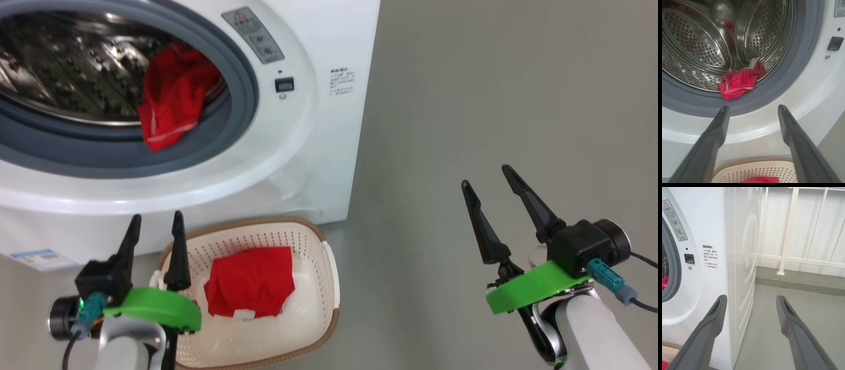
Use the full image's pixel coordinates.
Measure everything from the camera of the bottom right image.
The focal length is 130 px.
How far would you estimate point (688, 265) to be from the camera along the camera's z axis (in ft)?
0.925

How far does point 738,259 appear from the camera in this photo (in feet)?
1.018

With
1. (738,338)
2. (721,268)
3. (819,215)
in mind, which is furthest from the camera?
(819,215)

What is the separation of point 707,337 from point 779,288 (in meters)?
0.978

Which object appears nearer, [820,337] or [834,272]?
[820,337]

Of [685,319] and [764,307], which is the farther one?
[764,307]

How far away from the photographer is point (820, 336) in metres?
0.647

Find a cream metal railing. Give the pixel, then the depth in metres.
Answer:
(813, 260), 1.020 metres

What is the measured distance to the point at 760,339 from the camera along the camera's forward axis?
602 millimetres

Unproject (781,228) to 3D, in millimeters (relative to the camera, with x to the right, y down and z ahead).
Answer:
(219, -394, 983)

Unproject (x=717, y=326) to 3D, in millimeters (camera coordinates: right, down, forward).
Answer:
(-22, 29, 73)

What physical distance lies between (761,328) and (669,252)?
0.558 meters

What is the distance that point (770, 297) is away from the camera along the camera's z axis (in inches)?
34.93

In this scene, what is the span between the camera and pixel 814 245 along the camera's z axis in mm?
1031

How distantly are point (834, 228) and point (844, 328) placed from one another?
28.38 inches

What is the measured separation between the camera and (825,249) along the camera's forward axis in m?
1.035

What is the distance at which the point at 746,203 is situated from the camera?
30.2 cm

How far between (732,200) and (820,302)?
0.903 meters
